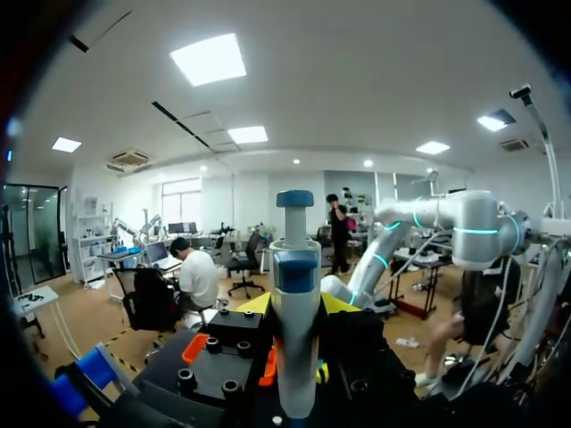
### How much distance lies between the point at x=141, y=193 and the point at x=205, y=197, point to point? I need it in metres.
2.23 m

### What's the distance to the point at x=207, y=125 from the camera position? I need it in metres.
2.34 m

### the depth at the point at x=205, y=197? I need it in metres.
5.03 m

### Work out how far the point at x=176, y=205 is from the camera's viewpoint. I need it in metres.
5.08 m

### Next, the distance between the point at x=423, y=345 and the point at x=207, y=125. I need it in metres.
3.84 m

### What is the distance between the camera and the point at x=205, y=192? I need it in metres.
5.03 m

